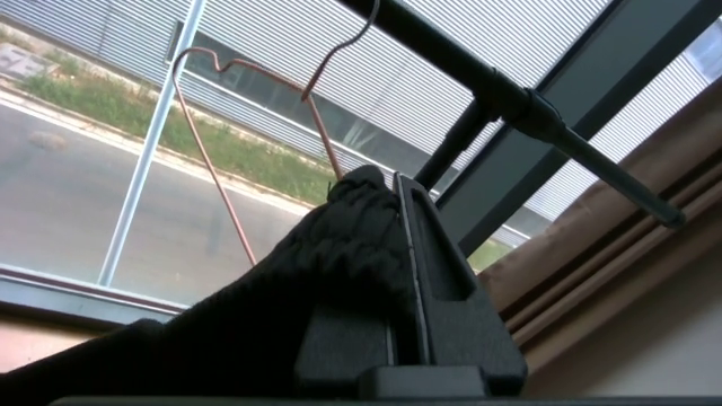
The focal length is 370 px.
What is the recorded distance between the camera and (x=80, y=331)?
90.7 centimetres

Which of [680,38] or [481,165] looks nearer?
[680,38]

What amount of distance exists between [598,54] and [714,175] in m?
0.301

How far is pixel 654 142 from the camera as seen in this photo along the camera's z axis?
2.183 ft

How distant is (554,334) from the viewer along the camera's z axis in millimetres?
750

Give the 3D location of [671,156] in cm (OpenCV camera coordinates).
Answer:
(56.1, -8.6, 64.0)

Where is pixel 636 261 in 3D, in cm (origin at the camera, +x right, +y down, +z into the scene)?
(53.1, 10.8, 68.3)

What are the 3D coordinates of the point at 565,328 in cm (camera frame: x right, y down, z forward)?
(42.6, 25.5, 73.8)

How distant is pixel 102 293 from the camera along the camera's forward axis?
3.134 ft

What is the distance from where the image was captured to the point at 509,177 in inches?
31.14

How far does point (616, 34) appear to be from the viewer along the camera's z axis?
27.76 inches

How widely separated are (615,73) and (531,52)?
161 mm

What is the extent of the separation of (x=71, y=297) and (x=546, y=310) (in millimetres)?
1135

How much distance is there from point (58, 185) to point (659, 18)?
4.041 feet

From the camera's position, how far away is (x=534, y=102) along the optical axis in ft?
0.857

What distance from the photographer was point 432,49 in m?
0.232

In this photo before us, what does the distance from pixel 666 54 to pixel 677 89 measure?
0.645ft

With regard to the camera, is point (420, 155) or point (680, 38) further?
point (420, 155)

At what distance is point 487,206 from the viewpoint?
31.70 inches

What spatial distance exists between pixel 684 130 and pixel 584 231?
0.794 feet
